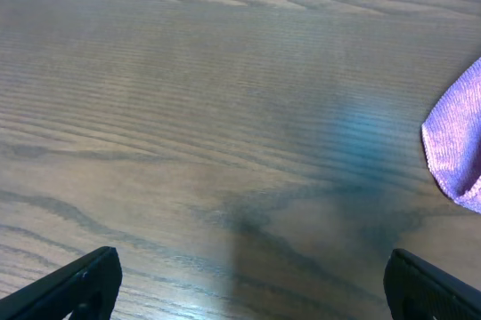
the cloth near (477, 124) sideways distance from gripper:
right by 16.9cm
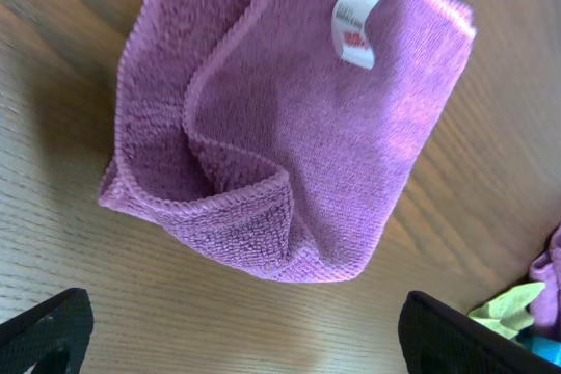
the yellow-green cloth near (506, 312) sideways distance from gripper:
right by 31.2cm
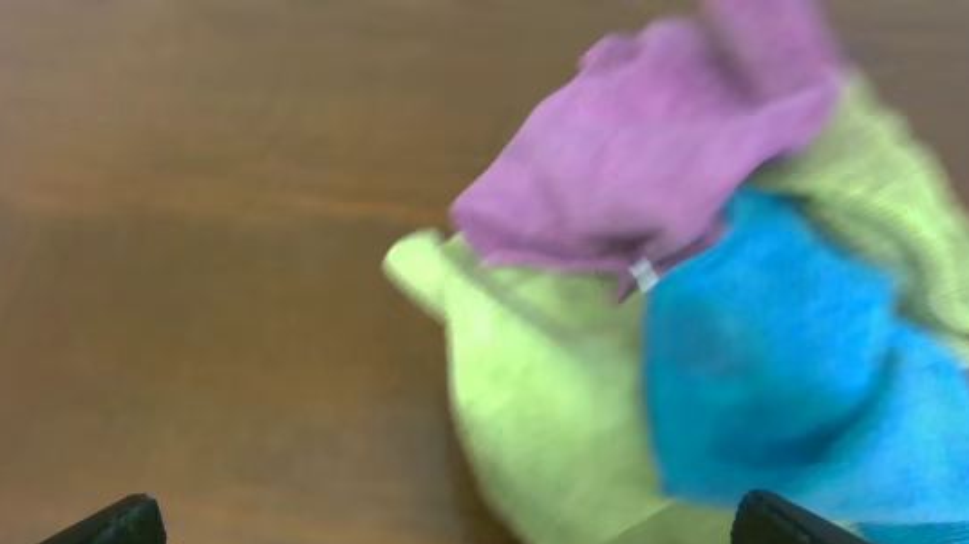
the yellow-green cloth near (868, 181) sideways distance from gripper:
right by 16.7cm
